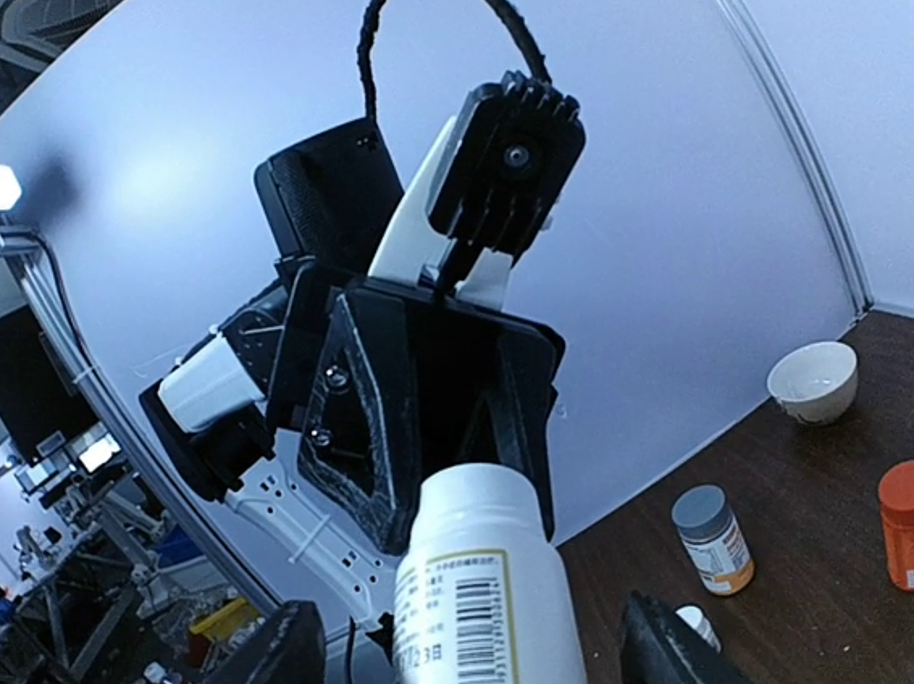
If someone wants the gripper to touch the lid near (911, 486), which way, right or left, should they move it in the camera's view?

right

If the photo were mistakenly rotated 180 degrees and then flipped left-to-right, which side of centre would the lid be on, right or left?

right

If depth is the z coordinate along the optical axis, pointing away from the lens, is the depth of the white bottle near (488, 654) lower than that of the lid?

yes

